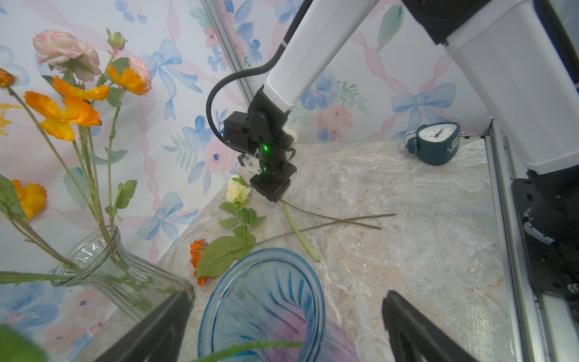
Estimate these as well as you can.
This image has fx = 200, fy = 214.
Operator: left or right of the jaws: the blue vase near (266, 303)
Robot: left
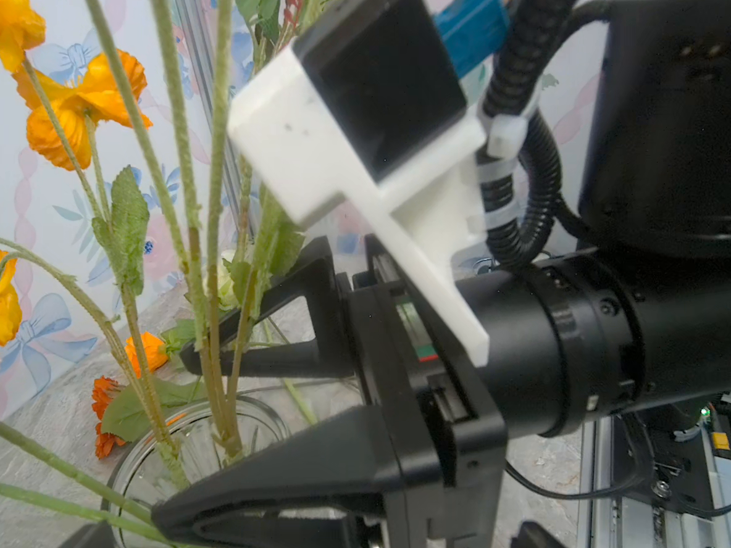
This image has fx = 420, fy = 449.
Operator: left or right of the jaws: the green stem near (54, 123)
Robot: left
